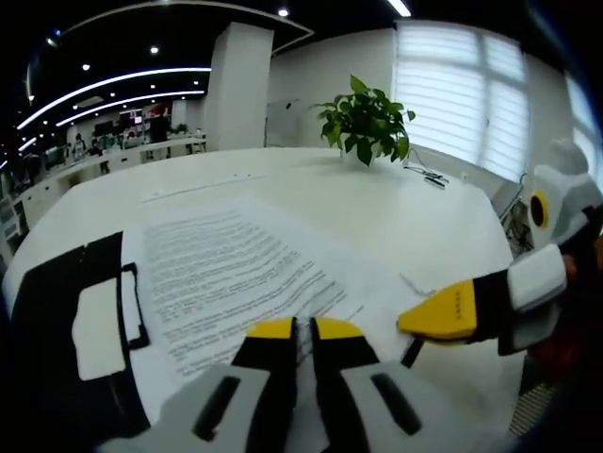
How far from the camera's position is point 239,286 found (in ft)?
0.461

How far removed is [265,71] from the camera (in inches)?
86.69

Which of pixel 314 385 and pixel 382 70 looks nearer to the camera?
pixel 314 385

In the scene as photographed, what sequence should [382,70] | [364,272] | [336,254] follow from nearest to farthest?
1. [364,272]
2. [336,254]
3. [382,70]

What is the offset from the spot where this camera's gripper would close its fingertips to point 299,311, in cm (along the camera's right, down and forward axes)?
(-0.7, -0.1, 0.9)

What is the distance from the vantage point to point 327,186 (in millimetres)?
437

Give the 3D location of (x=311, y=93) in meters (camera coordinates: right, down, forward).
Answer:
(0.124, -2.115, 2.678)

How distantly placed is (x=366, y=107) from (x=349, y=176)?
1.042ft

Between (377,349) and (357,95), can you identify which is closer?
(377,349)

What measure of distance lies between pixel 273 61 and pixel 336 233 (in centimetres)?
452.4

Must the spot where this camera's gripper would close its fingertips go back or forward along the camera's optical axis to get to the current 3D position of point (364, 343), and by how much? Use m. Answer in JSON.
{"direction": "back", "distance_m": 0.042}

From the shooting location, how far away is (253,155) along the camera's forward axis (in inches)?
31.21

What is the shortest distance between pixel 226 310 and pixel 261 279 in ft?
0.130

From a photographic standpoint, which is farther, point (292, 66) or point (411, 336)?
point (292, 66)

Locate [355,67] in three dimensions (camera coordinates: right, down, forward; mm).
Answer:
(716, -2179, 2018)

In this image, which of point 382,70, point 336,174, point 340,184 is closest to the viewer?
point 340,184

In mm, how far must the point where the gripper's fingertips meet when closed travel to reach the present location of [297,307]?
15

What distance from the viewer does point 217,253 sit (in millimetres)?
172

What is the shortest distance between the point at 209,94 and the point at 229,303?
10.584 ft

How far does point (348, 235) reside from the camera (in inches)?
9.76

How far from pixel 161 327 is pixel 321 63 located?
3.501 metres

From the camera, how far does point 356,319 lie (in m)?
0.120

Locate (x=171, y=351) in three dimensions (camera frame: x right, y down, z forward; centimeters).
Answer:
(-7.9, 7.5, 8.1)

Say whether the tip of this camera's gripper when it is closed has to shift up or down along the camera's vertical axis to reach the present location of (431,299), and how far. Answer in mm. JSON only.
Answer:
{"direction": "up", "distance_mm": 21}

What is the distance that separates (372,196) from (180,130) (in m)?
5.624

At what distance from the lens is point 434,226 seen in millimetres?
303

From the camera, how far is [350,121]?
62.5cm
